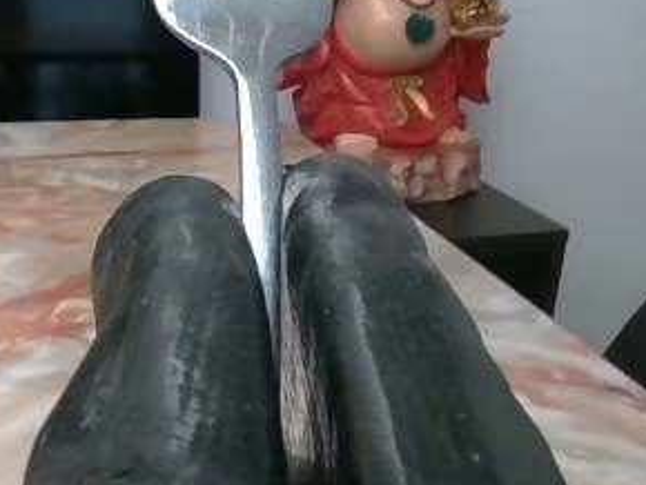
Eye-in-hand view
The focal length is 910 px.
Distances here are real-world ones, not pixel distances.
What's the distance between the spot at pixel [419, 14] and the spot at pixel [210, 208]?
That's roughly 118.7 cm.

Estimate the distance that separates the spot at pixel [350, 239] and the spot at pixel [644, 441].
Around 36.0 cm.

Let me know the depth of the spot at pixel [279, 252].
It's about 10.0 cm away.

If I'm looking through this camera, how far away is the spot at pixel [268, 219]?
About 10.0 cm from the camera.

